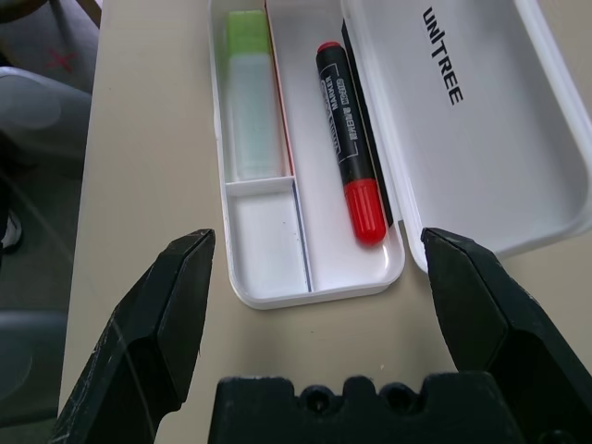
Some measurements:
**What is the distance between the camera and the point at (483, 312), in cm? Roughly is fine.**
Approximately 9 cm.

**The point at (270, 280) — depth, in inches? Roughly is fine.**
Depth: 7 in.

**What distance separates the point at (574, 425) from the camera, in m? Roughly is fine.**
About 0.07 m.

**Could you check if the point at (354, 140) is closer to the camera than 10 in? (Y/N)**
Y.

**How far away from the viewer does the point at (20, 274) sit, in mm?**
I'd estimate 926 mm.

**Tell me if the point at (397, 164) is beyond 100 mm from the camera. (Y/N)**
Y.

